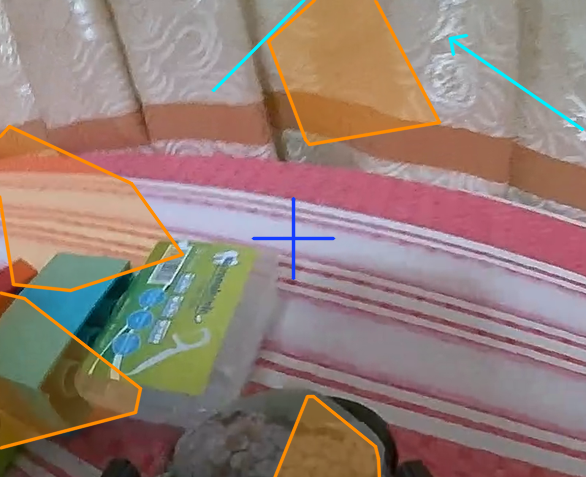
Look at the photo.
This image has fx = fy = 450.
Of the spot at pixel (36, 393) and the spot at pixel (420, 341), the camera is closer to the spot at pixel (36, 393).
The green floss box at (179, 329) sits 14 cm from the camera.
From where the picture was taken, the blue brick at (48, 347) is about 13 cm away.
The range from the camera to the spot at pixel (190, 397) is 12 cm.
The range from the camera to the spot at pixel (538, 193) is 26 cm.
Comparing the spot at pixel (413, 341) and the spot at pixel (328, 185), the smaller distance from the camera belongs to the spot at pixel (413, 341).
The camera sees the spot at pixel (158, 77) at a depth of 27 cm.
